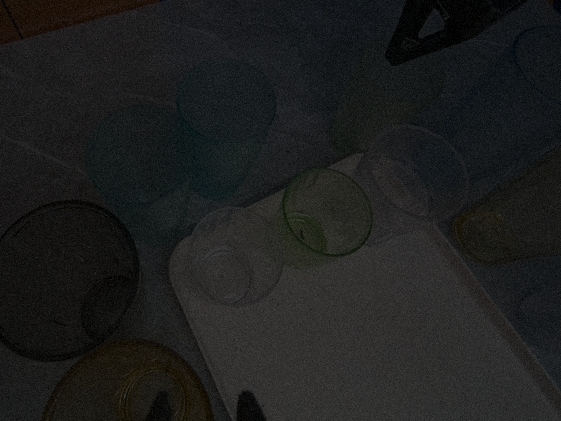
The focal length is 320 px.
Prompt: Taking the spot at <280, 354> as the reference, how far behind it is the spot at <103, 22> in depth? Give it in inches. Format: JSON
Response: {"value_in": 4.0}

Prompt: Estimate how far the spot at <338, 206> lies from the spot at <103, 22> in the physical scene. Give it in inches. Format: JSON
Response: {"value_in": 14.9}

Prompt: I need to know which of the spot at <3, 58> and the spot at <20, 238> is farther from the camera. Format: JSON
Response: {"value": "spot at <3, 58>"}

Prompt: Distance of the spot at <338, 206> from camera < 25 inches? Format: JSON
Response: {"value": true}

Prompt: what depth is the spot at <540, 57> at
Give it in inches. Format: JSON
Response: {"value_in": 13.5}

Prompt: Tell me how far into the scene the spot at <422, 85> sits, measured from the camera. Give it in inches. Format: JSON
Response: {"value_in": 13.9}

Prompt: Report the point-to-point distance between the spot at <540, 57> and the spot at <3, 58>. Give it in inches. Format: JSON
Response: {"value_in": 22.0}

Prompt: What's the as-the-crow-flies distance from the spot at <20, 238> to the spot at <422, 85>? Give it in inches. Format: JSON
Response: {"value_in": 14.3}

